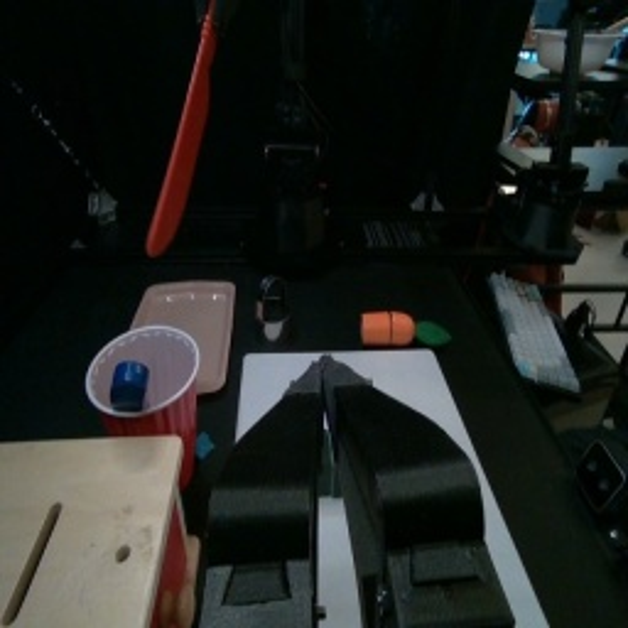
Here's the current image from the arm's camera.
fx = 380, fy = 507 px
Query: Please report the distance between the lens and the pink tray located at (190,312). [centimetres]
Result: 63.9 cm
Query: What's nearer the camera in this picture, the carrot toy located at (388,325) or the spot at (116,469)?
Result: The spot at (116,469)
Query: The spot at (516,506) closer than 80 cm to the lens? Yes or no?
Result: Yes
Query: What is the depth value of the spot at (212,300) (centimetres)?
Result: 66.5 cm
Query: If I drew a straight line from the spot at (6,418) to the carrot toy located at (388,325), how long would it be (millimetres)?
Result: 525 mm
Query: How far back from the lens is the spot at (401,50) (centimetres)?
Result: 84.4 cm
